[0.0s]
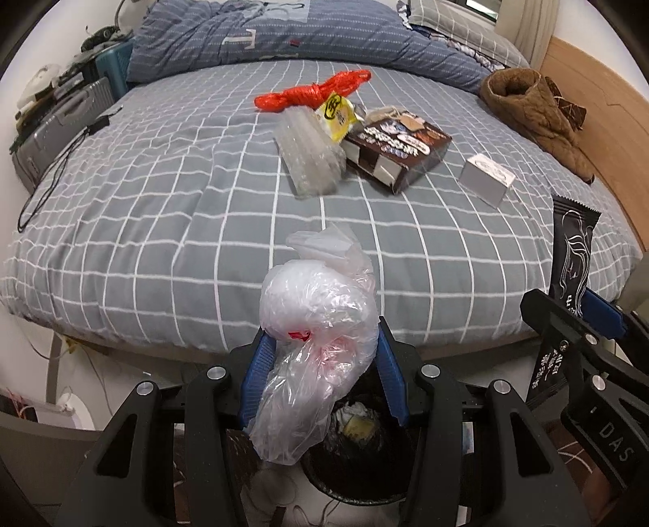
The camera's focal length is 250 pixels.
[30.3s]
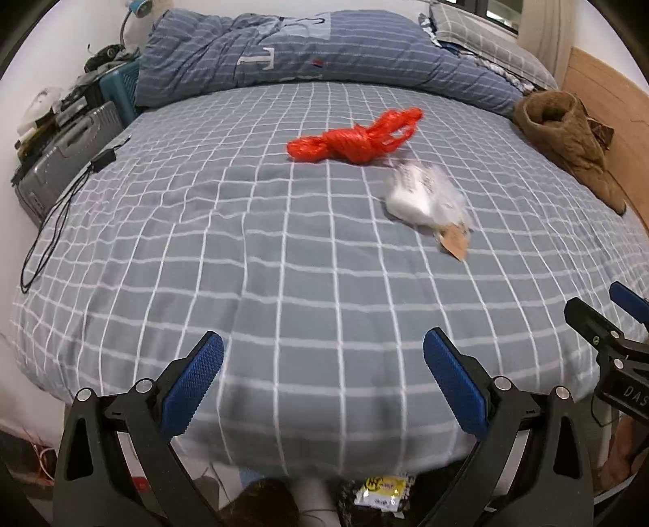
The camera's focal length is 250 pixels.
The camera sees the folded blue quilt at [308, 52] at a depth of 574mm.
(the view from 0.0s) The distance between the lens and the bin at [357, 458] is 483mm.
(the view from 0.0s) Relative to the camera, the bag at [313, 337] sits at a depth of 91mm.
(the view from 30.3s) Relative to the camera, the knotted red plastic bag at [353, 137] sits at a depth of 309mm.
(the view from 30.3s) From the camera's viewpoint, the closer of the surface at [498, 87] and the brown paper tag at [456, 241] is the brown paper tag at [456, 241].
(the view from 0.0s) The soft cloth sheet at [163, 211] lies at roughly 237mm from the camera.
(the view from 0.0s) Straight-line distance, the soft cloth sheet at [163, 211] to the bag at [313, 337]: 246mm.
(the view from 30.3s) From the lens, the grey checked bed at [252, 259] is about 233mm away.
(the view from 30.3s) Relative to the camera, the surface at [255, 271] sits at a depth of 225mm.
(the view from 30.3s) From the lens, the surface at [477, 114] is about 603mm away.
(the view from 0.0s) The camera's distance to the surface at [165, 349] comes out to 230mm.
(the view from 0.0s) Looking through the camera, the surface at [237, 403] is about 64mm away.
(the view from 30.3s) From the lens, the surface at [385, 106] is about 546mm away.
